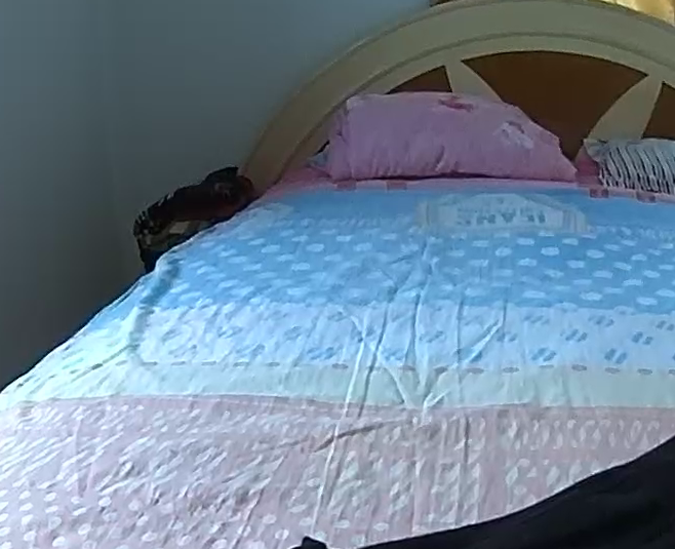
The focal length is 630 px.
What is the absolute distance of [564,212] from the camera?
46.28 inches

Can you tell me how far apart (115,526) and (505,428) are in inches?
11.72

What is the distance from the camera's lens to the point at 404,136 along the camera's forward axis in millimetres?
1509

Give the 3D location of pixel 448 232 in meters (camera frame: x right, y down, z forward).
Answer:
(0.183, -0.073, 1.039)

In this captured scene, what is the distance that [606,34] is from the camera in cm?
171.7

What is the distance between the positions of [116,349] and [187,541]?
34.7 cm

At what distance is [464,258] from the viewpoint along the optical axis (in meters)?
0.90

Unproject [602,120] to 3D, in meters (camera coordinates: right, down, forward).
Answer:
(0.799, -0.509, 1.797)

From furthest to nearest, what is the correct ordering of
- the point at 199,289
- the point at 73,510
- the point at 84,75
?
the point at 84,75 > the point at 199,289 > the point at 73,510

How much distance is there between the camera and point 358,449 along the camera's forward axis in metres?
0.45

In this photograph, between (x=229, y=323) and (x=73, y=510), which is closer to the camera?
(x=73, y=510)

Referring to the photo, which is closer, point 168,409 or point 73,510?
point 73,510

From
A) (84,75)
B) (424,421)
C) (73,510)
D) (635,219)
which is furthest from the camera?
(84,75)

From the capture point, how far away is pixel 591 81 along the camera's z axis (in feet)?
5.81

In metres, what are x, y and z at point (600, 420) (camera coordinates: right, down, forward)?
(0.213, 0.112, 0.467)

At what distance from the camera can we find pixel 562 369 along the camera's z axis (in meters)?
0.55

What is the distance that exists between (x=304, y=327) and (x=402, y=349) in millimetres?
117

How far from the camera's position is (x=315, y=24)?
1.93 meters

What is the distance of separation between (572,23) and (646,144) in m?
0.43

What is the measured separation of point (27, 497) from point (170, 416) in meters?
0.14

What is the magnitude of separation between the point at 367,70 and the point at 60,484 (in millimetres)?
1703

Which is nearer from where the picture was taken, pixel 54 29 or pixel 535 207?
pixel 535 207

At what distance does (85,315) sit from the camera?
6.262ft
